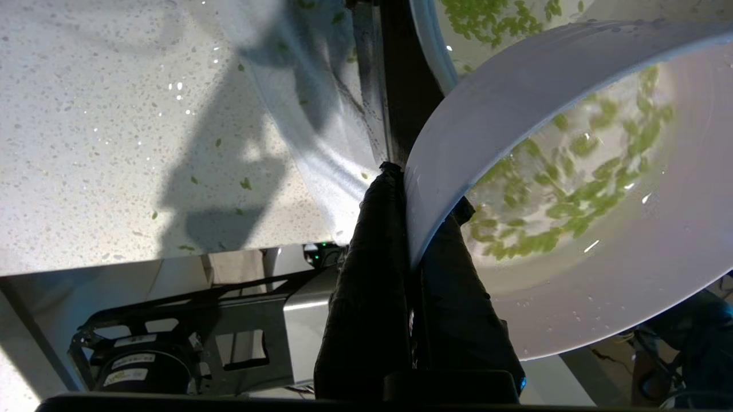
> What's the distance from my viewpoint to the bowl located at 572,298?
6.6 inches
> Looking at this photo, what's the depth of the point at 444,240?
3.8 inches
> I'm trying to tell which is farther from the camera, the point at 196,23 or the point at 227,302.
the point at 227,302
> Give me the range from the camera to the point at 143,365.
14.8 inches
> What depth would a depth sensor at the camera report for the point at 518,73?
3.8 inches
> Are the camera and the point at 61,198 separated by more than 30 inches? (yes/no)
no
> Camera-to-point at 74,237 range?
14.4 inches
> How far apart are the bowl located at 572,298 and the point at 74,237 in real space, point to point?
17.1 inches
